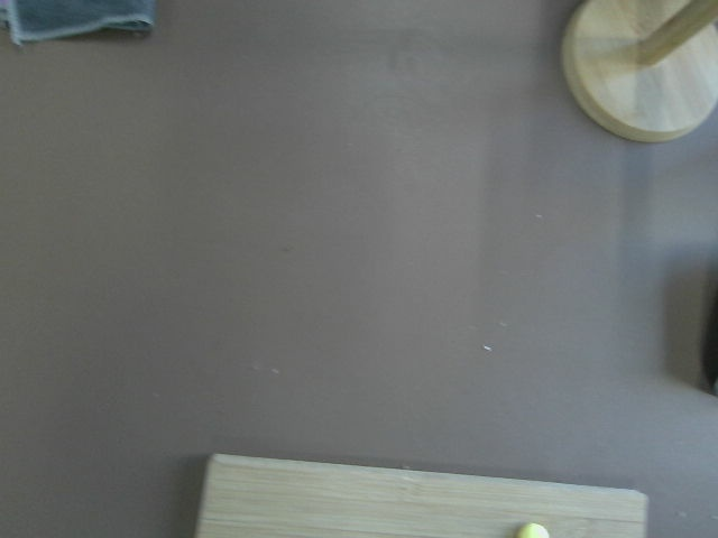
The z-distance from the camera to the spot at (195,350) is 15.5in.
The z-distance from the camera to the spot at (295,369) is 15.7in.
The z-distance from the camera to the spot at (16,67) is 16.1in.
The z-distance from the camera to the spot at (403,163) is 17.1in.
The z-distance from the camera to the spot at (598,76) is 17.7in.
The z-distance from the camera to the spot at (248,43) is 17.1in.
